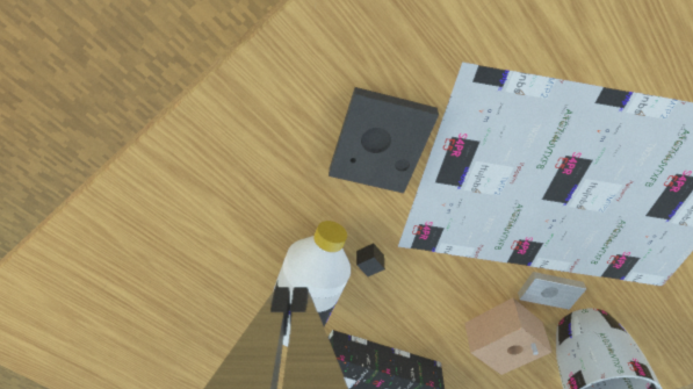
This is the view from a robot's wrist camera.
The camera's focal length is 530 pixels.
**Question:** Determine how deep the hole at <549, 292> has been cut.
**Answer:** roughly 0.6 cm

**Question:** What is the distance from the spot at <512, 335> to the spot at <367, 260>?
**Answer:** roughly 18.6 cm

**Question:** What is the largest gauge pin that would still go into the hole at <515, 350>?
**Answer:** roughly 1.8 cm

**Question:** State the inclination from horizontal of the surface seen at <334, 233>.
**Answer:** roughly 90°

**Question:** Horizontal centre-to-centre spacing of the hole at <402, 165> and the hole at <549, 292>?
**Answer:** roughly 24.3 cm

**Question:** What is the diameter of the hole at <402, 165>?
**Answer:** roughly 1.3 cm

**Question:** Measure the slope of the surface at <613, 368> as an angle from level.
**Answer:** roughly 89°

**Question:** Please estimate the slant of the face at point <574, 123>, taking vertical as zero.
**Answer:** roughly 90°

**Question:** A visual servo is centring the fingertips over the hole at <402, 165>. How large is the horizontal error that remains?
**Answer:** roughly 16.3 cm

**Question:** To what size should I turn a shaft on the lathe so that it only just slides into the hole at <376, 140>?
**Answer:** roughly 2.6 cm

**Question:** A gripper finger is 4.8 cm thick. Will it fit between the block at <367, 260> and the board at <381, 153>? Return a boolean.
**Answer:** true

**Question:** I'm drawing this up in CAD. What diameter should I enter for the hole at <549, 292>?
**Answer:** roughly 1.8 cm

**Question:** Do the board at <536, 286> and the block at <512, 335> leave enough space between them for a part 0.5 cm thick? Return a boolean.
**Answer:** true

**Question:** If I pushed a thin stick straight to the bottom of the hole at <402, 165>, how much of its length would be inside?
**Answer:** roughly 0.4 cm

